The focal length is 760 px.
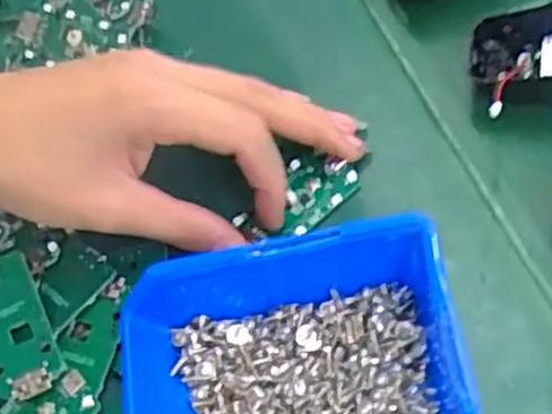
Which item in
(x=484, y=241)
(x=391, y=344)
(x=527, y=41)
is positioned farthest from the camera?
(x=527, y=41)

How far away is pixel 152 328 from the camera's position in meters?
0.295

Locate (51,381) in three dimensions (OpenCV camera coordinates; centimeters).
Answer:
(-9.2, 7.3, 32.3)

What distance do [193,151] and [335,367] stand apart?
0.102 m

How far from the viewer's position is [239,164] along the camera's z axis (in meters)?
0.317

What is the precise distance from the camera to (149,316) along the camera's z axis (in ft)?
0.960

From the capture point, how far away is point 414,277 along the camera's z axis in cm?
27.9

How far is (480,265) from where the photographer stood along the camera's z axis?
31.1cm

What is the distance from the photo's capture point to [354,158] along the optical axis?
349 mm

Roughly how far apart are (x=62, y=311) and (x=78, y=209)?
0.052 metres

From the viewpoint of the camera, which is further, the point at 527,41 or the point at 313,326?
the point at 527,41

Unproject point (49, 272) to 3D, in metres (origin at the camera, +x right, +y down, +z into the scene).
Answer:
(-0.098, 0.029, 0.346)

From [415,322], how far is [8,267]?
17.8 cm

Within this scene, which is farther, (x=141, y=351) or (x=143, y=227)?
(x=143, y=227)

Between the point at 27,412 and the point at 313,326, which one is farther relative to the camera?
the point at 27,412

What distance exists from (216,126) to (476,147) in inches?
5.69

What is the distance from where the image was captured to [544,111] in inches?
14.00

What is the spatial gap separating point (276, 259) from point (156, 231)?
2.82 inches

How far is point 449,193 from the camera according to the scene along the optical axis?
12.97 inches

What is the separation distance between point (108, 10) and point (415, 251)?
215mm

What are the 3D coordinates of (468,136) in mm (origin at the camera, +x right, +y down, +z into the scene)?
(98, -36, 379)

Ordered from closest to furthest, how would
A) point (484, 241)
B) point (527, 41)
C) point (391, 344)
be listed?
point (391, 344)
point (484, 241)
point (527, 41)

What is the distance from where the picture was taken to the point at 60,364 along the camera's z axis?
32.7 cm
